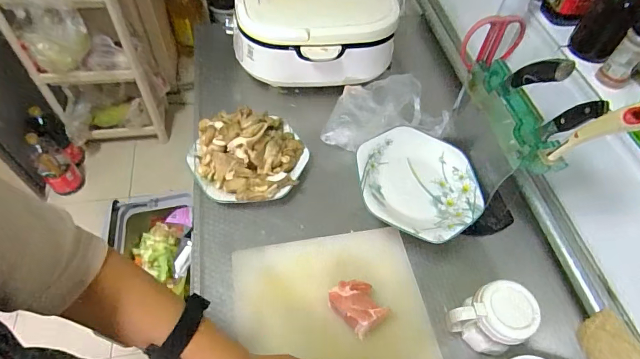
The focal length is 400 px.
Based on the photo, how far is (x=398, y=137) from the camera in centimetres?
67.1

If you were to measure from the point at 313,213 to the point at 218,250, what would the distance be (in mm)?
166

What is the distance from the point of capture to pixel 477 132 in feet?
2.39

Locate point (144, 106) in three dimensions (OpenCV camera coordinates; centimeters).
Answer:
(-68.3, -28.3, 156.8)

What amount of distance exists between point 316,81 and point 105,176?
1.78 m

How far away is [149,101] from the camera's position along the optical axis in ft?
5.12

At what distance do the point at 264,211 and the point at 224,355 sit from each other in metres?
0.30

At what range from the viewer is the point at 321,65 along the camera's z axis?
30.01 inches

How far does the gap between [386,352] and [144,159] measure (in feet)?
6.42

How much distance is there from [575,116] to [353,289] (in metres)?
0.36

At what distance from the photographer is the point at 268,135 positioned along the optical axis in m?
0.68

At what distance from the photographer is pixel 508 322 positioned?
0.49 meters

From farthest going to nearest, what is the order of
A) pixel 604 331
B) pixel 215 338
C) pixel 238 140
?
pixel 238 140, pixel 604 331, pixel 215 338

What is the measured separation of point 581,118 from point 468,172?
0.20 metres

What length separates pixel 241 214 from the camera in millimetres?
683

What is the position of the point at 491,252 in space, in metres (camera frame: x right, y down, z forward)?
(0.286, 0.123, 0.661)

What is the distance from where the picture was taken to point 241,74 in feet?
2.89

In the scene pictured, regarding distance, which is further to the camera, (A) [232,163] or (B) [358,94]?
(B) [358,94]

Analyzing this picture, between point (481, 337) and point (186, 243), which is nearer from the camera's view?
point (481, 337)

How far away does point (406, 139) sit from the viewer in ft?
2.22

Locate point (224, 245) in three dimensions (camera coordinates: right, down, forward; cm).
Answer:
(-15.5, 10.8, 64.8)

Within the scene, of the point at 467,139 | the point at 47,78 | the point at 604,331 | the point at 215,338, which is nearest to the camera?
the point at 215,338

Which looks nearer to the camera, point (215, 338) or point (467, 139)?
point (215, 338)
